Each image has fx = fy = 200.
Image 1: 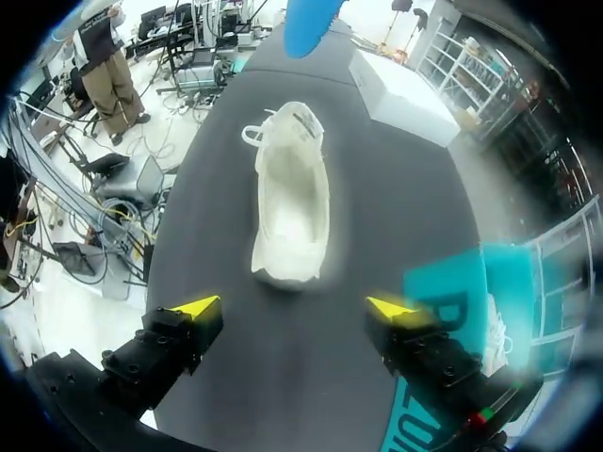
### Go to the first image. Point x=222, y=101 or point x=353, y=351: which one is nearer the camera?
point x=353, y=351

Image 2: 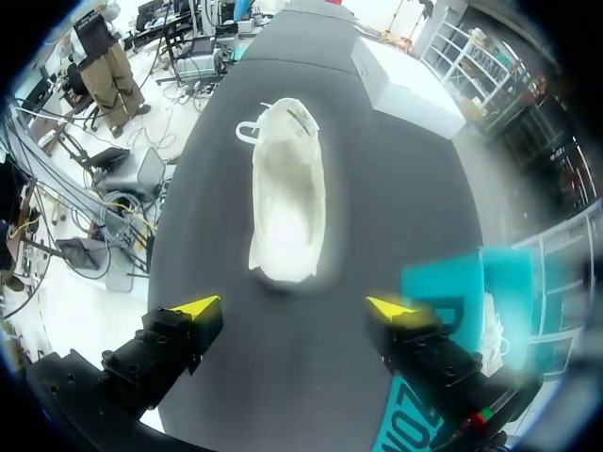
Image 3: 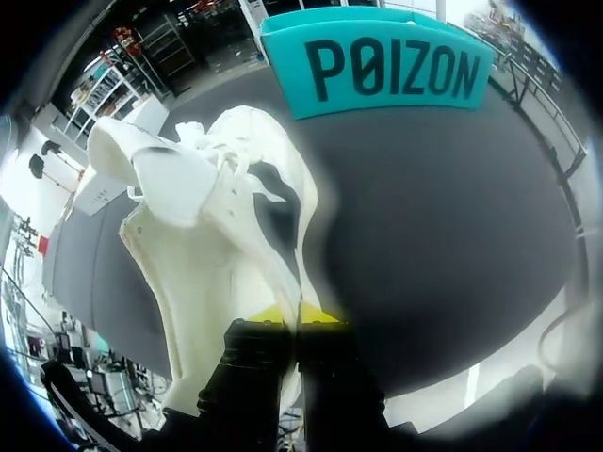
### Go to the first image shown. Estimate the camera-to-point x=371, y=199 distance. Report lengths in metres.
0.335

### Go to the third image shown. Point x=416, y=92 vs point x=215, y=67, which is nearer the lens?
point x=416, y=92

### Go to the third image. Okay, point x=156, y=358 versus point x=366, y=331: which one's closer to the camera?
point x=366, y=331

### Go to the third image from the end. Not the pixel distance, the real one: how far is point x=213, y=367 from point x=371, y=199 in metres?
0.369

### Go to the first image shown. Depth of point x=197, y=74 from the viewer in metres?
1.270

